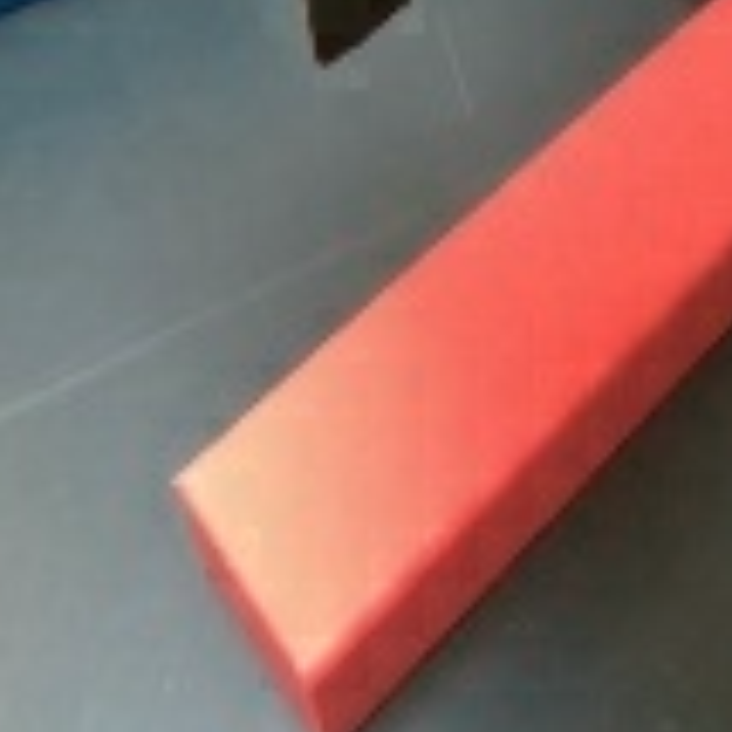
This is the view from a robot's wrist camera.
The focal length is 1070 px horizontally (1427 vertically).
measured depth of the surface at (612, 427) (mm) ... 203
the surface at (174, 64) distance to camera (mm) ... 277
sensor-to-surface at (571, 653) distance (mm) ... 195
distance camera to the surface at (489, 366) (mm) ... 195
